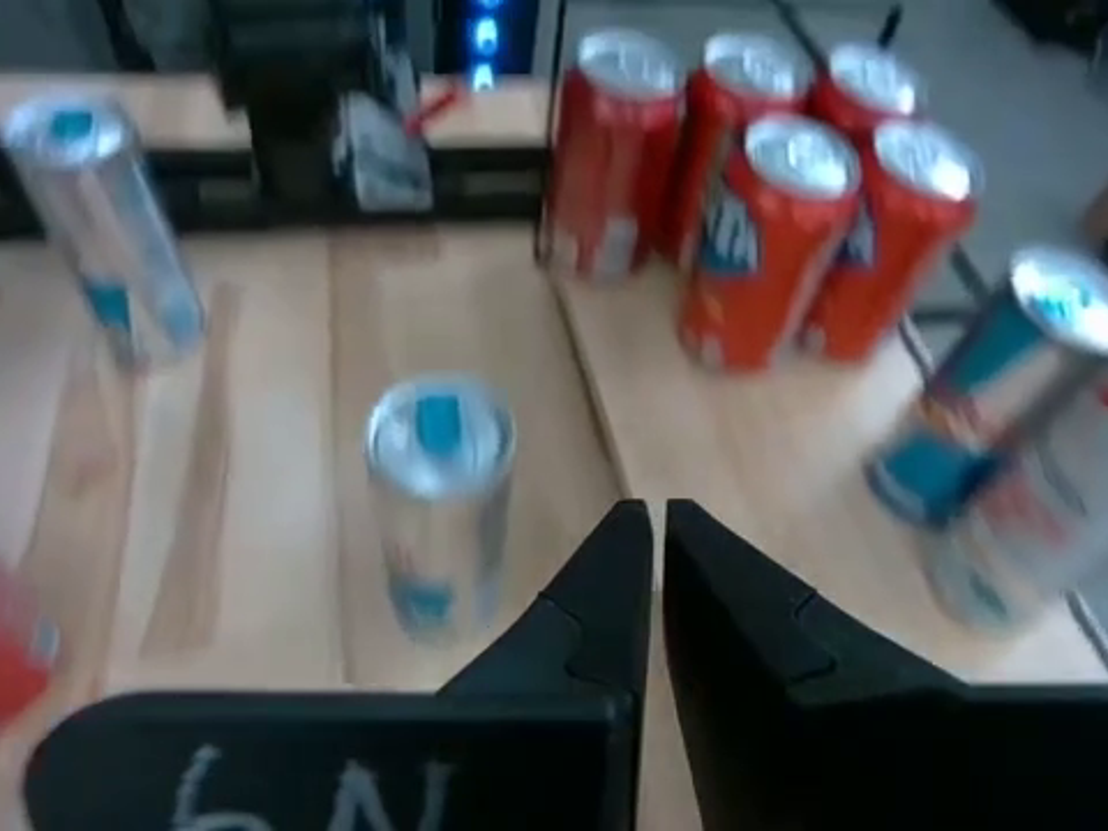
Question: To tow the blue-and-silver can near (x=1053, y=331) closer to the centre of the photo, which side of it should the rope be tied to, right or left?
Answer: left

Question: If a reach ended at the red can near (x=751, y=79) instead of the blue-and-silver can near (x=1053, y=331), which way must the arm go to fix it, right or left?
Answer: right

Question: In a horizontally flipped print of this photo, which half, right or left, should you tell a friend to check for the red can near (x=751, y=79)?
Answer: left

